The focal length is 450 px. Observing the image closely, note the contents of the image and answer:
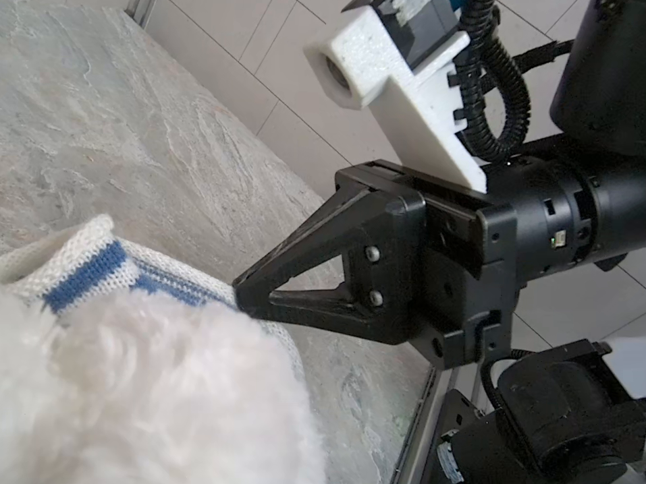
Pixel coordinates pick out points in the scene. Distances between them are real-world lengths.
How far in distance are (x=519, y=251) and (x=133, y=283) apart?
6.53 inches

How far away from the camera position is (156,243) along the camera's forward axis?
16.25 inches

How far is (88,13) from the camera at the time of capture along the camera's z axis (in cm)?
65.0

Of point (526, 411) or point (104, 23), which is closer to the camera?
point (526, 411)

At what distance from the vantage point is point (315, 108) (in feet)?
2.494

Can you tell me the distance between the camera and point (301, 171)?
796 millimetres

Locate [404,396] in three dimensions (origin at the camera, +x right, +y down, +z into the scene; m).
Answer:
(0.078, 0.153, 0.513)

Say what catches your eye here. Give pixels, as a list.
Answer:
- fur (98, 446)

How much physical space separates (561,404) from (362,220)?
0.864 ft

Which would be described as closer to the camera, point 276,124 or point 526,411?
point 526,411

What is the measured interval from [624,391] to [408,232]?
26.0 cm

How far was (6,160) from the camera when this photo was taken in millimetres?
352

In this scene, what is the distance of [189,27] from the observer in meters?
0.787

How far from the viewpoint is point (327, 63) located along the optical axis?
19.9 centimetres

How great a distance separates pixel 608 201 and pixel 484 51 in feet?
0.267

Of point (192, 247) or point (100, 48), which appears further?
point (100, 48)

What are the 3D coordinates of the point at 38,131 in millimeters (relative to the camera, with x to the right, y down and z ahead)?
(-285, -106, 403)

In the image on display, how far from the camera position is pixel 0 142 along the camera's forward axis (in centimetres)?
36.0
